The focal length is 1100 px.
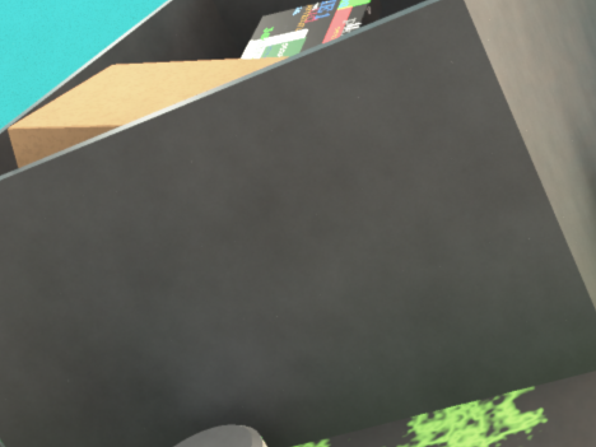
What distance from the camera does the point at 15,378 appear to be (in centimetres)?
70.4

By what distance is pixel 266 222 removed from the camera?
0.602 m

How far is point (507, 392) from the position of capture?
24.05 inches

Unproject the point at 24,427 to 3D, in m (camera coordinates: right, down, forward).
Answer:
(-0.178, 0.133, 0.722)

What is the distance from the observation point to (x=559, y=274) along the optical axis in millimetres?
569

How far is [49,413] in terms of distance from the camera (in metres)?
0.711

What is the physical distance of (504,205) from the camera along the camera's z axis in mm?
559

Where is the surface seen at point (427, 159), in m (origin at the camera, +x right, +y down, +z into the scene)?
(0.066, -0.033, 0.559)

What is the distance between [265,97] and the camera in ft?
1.861

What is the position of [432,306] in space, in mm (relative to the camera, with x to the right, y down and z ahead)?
(74, 45, 598)

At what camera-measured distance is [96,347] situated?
2.213ft

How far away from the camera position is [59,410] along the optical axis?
0.707 m
